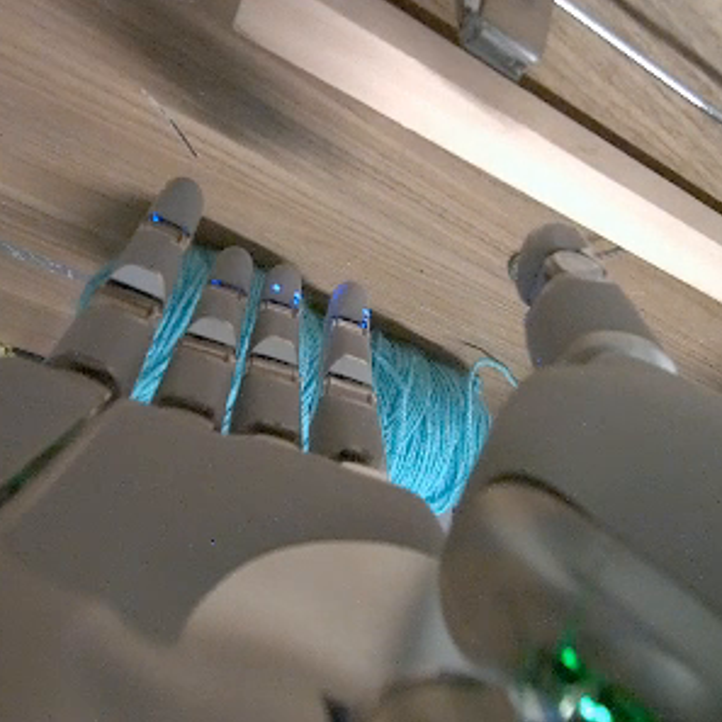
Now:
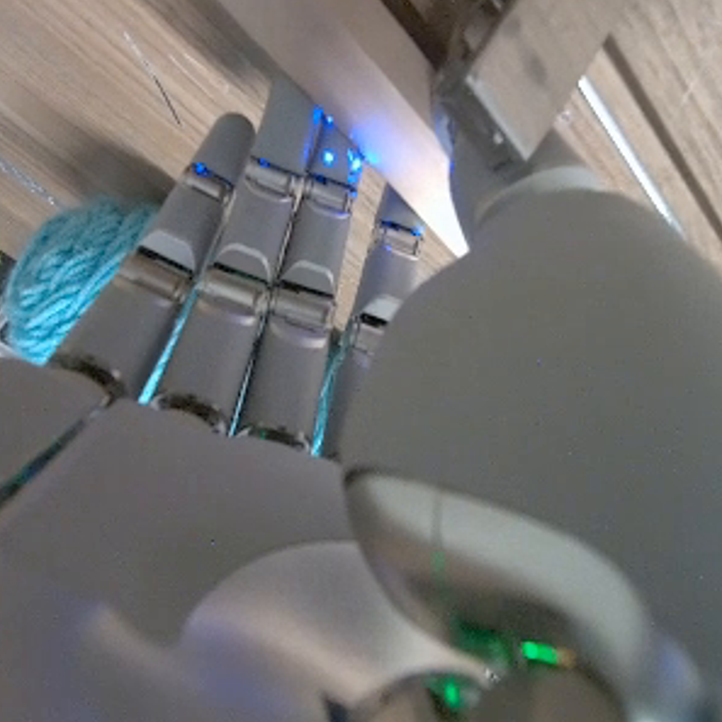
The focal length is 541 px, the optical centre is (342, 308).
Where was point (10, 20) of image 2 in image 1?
[32, 111]
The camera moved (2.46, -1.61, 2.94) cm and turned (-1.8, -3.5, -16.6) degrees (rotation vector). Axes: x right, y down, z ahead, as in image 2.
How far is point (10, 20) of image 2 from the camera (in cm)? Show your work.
Match in image 1: (32, 111)
Lens distortion: small, but non-square pixels can throw off triangulation
Depth by eye: about 15.6 cm
